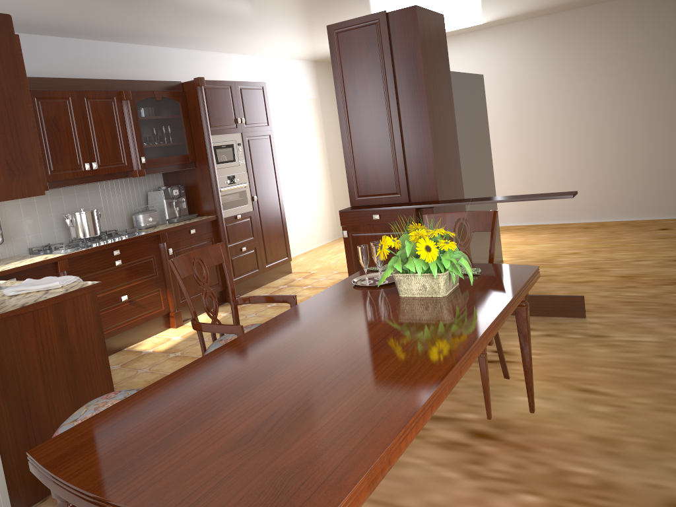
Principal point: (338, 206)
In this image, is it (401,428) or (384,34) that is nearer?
(401,428)

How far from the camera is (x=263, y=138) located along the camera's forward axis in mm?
5933

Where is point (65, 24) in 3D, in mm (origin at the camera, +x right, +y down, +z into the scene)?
(-2026, -1351, 4331)

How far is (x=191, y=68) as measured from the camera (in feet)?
19.4

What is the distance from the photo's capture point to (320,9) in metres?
4.95

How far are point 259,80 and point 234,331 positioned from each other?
510 centimetres

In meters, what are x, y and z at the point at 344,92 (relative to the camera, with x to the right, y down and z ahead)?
(0.05, -0.87, 4.47)

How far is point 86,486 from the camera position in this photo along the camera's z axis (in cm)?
106

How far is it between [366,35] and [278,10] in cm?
92

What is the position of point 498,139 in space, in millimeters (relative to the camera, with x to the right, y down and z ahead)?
(2005, -838, 7280)

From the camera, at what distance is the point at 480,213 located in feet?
8.24

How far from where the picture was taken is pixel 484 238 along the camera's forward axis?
202 inches

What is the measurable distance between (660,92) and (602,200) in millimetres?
1320

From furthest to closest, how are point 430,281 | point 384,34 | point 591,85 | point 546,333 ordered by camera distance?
point 591,85 > point 384,34 > point 546,333 > point 430,281

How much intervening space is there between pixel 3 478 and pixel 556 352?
8.93 ft

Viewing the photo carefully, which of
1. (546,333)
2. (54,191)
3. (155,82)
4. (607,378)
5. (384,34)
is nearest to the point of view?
(607,378)

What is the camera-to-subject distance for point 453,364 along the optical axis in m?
1.38

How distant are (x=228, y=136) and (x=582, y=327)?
3.46 meters

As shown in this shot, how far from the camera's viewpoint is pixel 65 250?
161 inches

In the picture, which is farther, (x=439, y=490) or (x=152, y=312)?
(x=152, y=312)

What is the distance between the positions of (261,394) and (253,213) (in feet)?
14.5

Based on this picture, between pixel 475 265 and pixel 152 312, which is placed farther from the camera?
pixel 152 312

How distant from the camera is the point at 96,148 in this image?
4.38 meters
